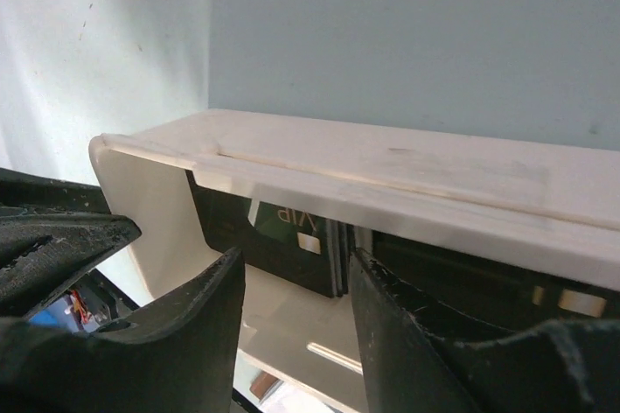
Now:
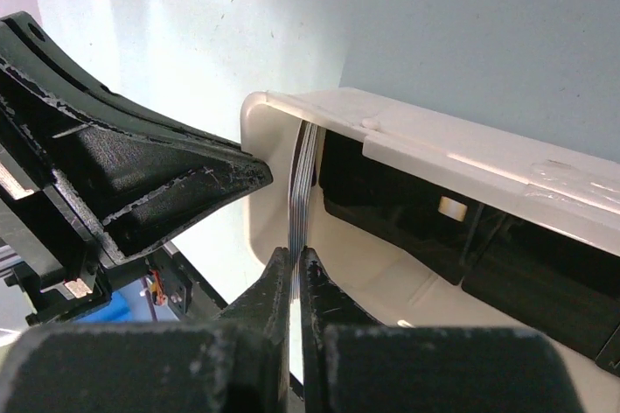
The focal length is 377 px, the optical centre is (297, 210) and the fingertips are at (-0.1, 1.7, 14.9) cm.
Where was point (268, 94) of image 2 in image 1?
[104, 138]
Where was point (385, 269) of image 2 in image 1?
[288, 298]
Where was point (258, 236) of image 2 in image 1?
[157, 280]
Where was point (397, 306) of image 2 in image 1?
[305, 329]
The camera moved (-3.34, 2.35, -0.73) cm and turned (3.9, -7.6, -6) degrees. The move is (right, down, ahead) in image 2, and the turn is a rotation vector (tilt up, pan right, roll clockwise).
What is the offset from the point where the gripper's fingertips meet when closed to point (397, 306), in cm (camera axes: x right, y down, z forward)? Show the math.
Same point in image 1: (305, 329)
Lens distortion: small
Corrected for the turn = (305, 329) rotated by (-3.9, 7.6, 6) degrees = (342, 362)
Parallax in y = 362 - 306 = 56 px
Pixels from centre = 362 - 210 = 152 px
Depth = (focal length × move down - pixels from centre × move ahead) / parallax = (377 × 2.35 - 152 × (-0.73)) / 56 = (885.95 - (-110.96)) / 56 = 996.91 / 56 = 17.8 cm
Right of the camera = (x - centre x) × depth / focal length = (397 - 297) × 17.8 / 377 = 4.7 cm
Down from the camera = (y - centre y) × depth / focal length = (306 - 210) × 17.8 / 377 = 4.5 cm
Offset = (right, down, depth) - fingertips = (4.7, 4.5, 17.8) - (-0.1, 1.7, 14.9) = (4.8, 2.8, 2.9) cm
If I closed now, would that point be between the fingertips? no
